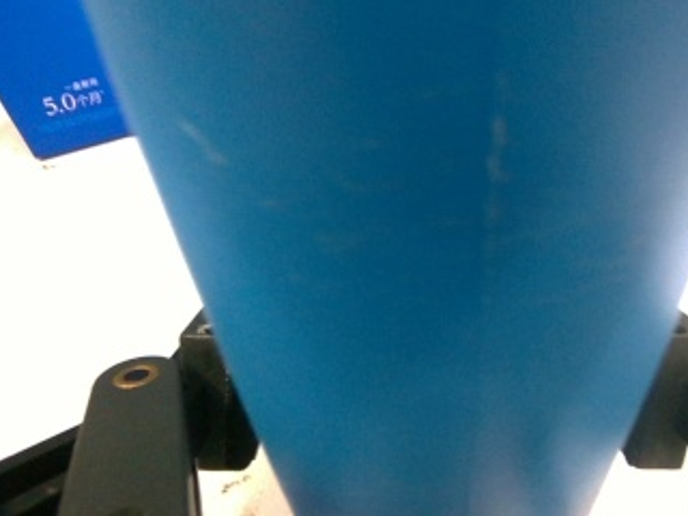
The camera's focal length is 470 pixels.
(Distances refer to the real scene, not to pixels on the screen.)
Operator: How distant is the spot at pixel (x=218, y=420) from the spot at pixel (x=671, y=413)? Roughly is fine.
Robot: 0.07 metres.
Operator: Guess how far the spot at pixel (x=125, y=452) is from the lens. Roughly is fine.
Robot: 0.06 metres.
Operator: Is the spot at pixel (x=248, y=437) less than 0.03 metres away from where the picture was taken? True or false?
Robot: False.
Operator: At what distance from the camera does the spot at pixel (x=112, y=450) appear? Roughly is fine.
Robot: 0.06 metres.
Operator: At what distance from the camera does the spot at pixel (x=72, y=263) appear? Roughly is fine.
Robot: 0.22 metres.
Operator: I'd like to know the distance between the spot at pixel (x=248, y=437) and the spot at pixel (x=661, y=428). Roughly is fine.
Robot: 0.07 metres.
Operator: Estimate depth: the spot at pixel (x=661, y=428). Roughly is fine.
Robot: 0.07 metres.
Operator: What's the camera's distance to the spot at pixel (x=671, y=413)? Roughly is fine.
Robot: 0.07 metres.
